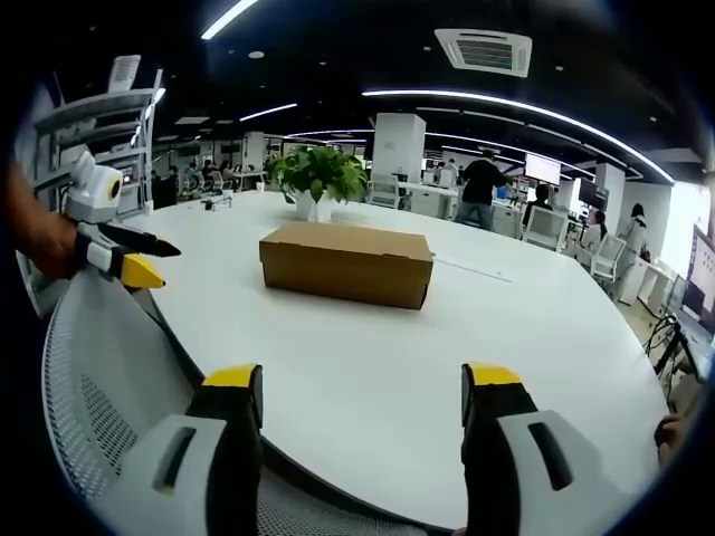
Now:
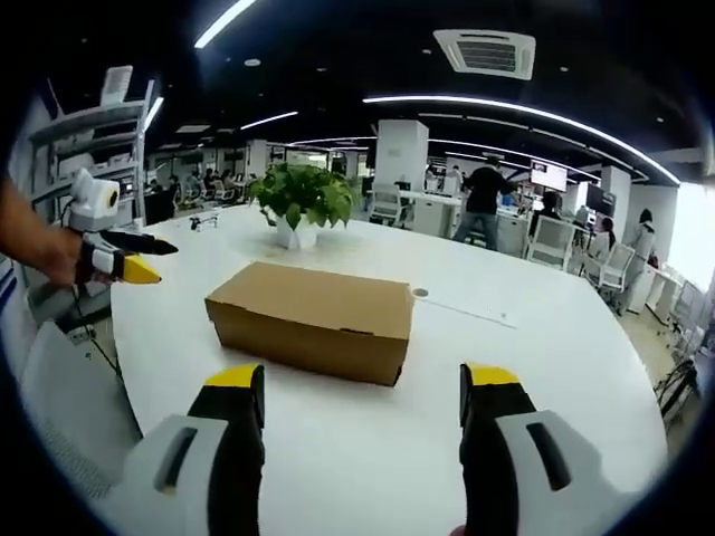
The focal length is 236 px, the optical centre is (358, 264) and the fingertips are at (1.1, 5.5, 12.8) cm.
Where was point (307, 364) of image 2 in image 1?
[344, 294]
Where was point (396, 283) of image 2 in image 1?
[414, 234]
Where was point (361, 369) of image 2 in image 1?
[391, 294]
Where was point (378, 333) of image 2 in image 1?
[412, 257]
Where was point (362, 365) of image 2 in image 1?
[393, 291]
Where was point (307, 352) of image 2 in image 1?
[345, 282]
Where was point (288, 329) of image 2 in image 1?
[332, 262]
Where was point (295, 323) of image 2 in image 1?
[342, 252]
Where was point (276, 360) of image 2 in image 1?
[316, 292]
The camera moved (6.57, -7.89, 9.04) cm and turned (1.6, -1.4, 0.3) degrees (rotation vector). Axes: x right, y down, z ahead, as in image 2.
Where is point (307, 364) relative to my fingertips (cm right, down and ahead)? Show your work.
In image 1: (344, 294)
Lens distortion: too large to triangulate
Depth ≈ 30.4 cm
Right of the camera ≈ -7.1 cm
Down from the camera ≈ 14.1 cm
From the fingertips = (right, down, depth) - fingertips = (-7.1, 14.1, 30.4) - (1.1, 5.5, 12.8) = (-8.2, 8.6, 17.6) cm
Between the fingers? no
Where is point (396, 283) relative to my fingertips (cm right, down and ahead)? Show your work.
In image 1: (414, 234)
Lens distortion: small
Without the rotation = (414, 234) rotated by (-1.6, 1.4, -0.3) degrees = (420, 240)
Parallax in y = 240 - 283 = -43 px
Pixels from centre = 240 - 264 = -24 px
Depth = (focal length × move down - pixels from centre × move ahead) / parallax = (236 × (-7.89) - (-24) × 9.04) / (-43) = (-1862.04 - (-216.96)) / (-43) = -1645.08 / (-43) = 38.3 cm
Right of the camera = (x - centre x) × depth / focal length = (396 - 358) × 38.3 / 236 = 6.2 cm
Down from the camera = (y - centre y) × depth / focal length = (283 - 264) × 38.3 / 236 = 3.1 cm
From the fingertips = (right, down, depth) - fingertips = (6.2, 3.1, 38.3) - (1.1, 5.5, 12.8) = (5.1, -2.4, 25.5) cm
Between the fingers? no
